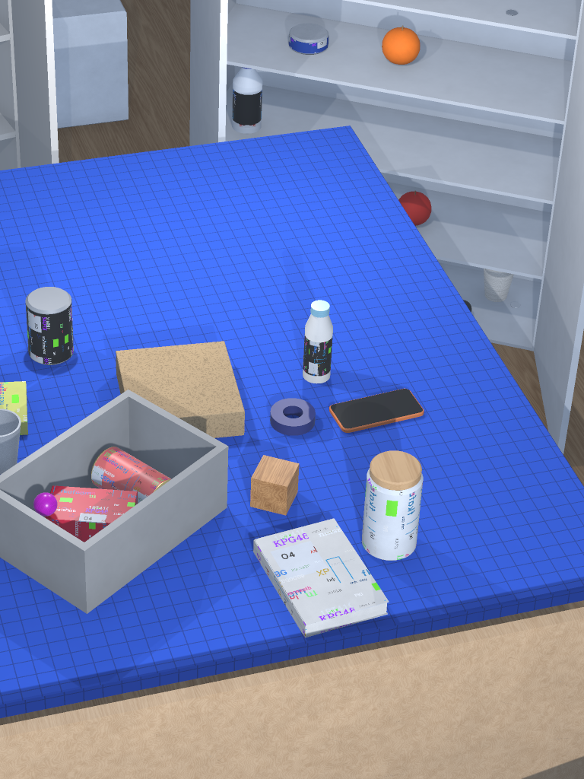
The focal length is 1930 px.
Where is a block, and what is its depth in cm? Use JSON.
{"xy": [274, 484], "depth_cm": 286.1}
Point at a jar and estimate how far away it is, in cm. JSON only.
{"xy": [392, 505], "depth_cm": 274.8}
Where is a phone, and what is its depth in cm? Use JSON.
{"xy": [376, 410], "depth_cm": 308.3}
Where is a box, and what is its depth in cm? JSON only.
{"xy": [186, 384], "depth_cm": 305.2}
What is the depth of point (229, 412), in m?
3.001
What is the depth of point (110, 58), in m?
4.899
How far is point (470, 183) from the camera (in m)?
4.102
